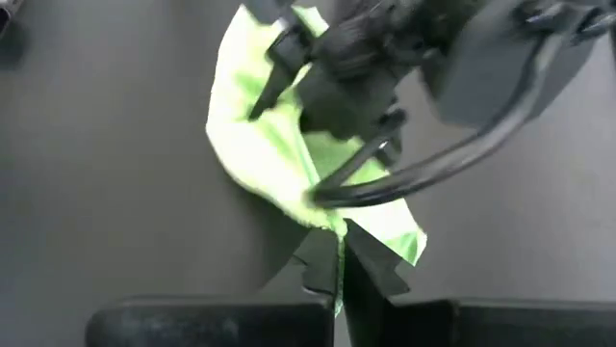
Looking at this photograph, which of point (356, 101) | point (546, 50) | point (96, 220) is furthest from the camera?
point (96, 220)

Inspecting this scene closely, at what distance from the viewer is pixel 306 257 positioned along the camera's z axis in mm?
73

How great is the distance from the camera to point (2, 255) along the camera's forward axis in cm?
25.5

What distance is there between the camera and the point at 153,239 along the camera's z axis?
0.28 metres

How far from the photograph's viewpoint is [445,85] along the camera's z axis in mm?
156

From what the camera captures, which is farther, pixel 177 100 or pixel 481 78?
pixel 177 100

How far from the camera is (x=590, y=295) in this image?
0.32 metres

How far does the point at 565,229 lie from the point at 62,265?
0.50 metres

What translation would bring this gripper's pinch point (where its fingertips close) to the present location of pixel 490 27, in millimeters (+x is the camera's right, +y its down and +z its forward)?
(68, -82, 25)

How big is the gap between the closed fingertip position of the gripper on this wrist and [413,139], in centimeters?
26.6

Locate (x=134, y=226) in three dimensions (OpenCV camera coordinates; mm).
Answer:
(-156, 46, 276)

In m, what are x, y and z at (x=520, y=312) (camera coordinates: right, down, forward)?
(0.024, 0.016, 0.035)

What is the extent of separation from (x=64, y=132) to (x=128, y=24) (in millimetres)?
137

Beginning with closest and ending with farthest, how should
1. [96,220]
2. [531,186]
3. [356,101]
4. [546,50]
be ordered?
1. [546,50]
2. [356,101]
3. [96,220]
4. [531,186]

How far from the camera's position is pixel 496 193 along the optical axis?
0.34m

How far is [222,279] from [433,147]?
0.26 m

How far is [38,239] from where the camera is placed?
262 mm

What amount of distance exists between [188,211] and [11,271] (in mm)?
143

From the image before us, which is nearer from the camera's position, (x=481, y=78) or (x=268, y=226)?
(x=481, y=78)

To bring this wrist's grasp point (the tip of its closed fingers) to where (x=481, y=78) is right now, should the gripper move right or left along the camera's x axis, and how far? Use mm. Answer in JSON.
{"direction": "right", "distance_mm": 74}

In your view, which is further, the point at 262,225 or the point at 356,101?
the point at 262,225

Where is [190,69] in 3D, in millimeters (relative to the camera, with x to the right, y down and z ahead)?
(-128, -113, 333)

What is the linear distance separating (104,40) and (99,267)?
0.23m

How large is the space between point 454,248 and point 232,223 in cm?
22.2

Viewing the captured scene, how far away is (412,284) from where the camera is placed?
0.06 m

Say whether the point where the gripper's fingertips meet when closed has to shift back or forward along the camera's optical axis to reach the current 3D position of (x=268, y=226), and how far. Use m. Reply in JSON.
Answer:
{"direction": "forward", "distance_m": 0.185}

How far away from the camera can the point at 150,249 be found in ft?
0.89
